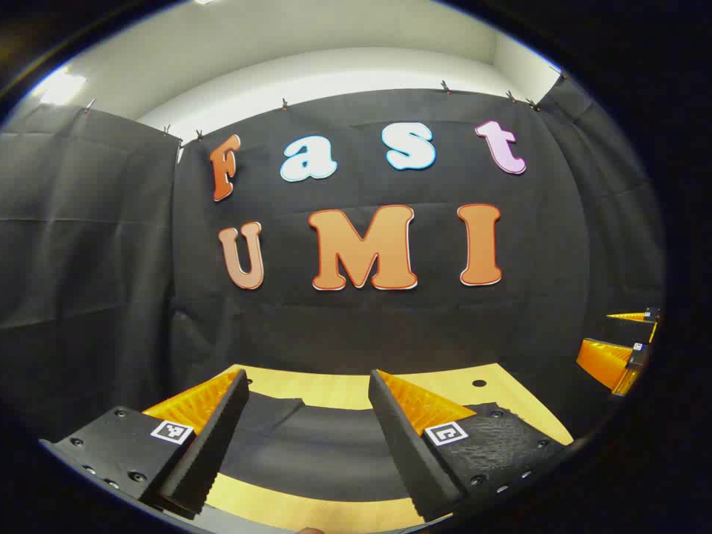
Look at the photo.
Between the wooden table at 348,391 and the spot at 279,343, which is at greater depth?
The spot at 279,343 is the farther one.
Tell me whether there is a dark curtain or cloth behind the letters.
Yes, there is.
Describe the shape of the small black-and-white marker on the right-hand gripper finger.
The marker is roughly square.
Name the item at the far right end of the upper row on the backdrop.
A purple letter t
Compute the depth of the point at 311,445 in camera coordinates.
About 42 cm.
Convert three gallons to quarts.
Three gallons is equal to 12 quarts.
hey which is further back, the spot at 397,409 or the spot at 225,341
My answer is the spot at 225,341.
